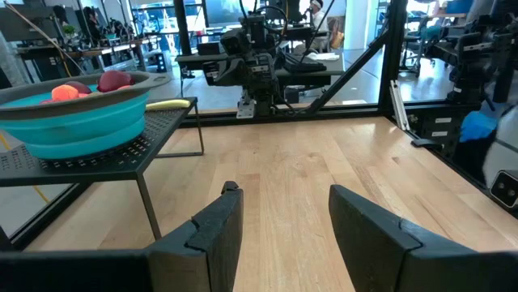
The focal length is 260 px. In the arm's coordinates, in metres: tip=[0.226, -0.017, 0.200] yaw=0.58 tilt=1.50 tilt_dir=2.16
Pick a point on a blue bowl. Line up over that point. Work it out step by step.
Blue bowl: at (70, 129)
Going straight down, the gripper lands: below the image
Error right in the image ≈ -0.221 m
Error up in the image ≈ 0.174 m
Image right, in the arm's axes = (cos(yaw), sin(yaw)) = (cos(0.58), sin(0.58)) = (0.836, 0.548)
Image up, in the arm's axes = (-sin(yaw), cos(yaw)) = (-0.548, 0.836)
Move = error right * image right + error up * image up = -0.221 * (0.836, 0.548) + 0.174 * (-0.548, 0.836) = (-0.280, 0.024) m
Target = tip + move = (0.226, -0.017) + (-0.280, 0.024) = (-0.054, 0.007) m
Distance to move = sqrt((-0.280)^2 + 0.024^2) = 0.281 m
Lined up to begin with (within 0.02 m)? 0.281 >= 0.02, so no
